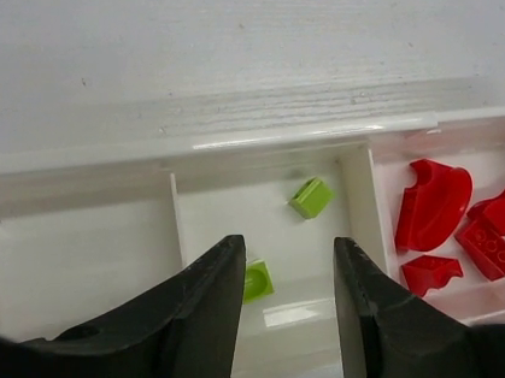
1. narrower than 39 millimetres, the green lego at 312,198?
1) No
2) Yes
2) Yes
2. Depth of the green lego at 312,198 from the viewer?
1) 2040 millimetres
2) 223 millimetres
3) 976 millimetres
4) 467 millimetres
2) 223 millimetres
3. How far off is the red lego at 427,272 from the lime green brick at 258,285?
1) 300 millimetres
2) 84 millimetres
3) 45 millimetres
4) 159 millimetres
2) 84 millimetres
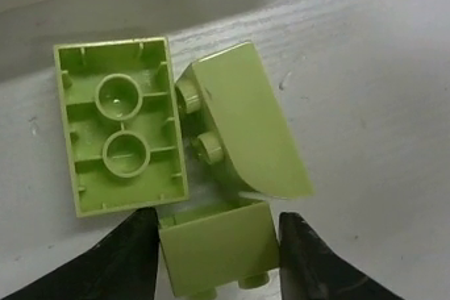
4. Depth of the green lego at 115,86 from the viewer?
1) 69 millimetres
2) 302 millimetres
3) 145 millimetres
4) 630 millimetres
3) 145 millimetres
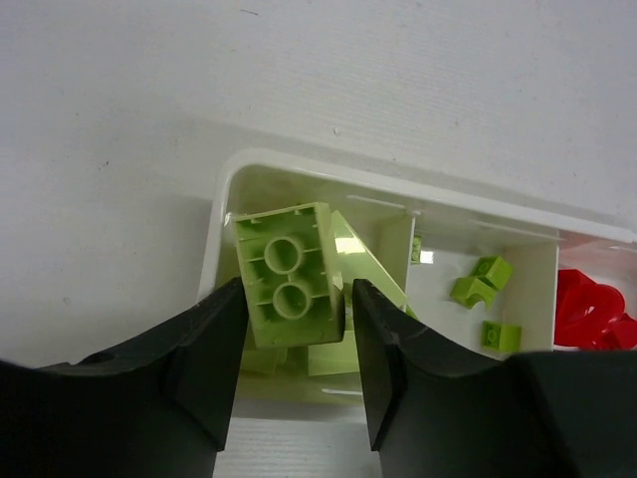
5. Depth of the green lego at 286,246 from the viewer?
1) 84 millimetres
2) 227 millimetres
3) 138 millimetres
3) 138 millimetres
